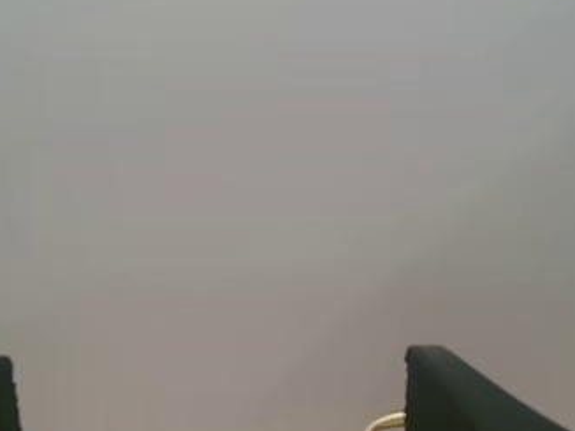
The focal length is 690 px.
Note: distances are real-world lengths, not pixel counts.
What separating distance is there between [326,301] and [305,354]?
42 mm

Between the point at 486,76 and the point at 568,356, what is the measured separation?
0.21 meters

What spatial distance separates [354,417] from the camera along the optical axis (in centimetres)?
49.9

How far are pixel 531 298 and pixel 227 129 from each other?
0.24 meters

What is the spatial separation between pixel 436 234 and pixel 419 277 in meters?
0.03

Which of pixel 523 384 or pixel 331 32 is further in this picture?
pixel 523 384

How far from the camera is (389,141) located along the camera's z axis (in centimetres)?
46.1

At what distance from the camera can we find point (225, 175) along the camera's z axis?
0.47m

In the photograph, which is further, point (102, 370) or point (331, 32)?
point (102, 370)

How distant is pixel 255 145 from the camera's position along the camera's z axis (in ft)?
1.51

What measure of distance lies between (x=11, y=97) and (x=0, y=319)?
0.514 feet

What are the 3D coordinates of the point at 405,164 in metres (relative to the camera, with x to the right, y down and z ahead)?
(0.080, -0.034, 0.464)

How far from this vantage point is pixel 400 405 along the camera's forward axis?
19.59 inches

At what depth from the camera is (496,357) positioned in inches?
19.35

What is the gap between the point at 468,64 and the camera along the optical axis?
45.0 centimetres

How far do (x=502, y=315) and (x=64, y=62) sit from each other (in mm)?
347

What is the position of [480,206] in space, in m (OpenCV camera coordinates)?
(0.133, -0.006, 0.471)

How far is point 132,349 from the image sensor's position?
0.49 m

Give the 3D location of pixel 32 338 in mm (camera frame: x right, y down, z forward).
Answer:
(-183, 88, 488)

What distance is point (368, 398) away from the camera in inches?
19.54
